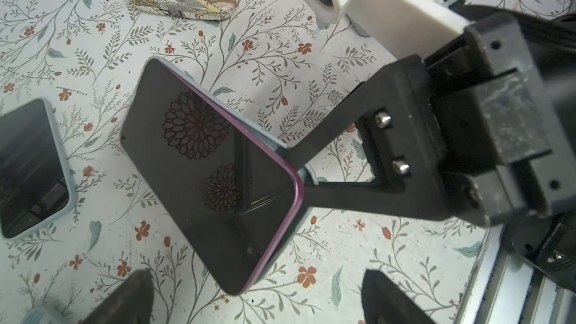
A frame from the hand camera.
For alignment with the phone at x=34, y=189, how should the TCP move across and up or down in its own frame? 237 millimetres left / 85 millimetres down
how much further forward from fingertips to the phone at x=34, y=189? 160 millimetres
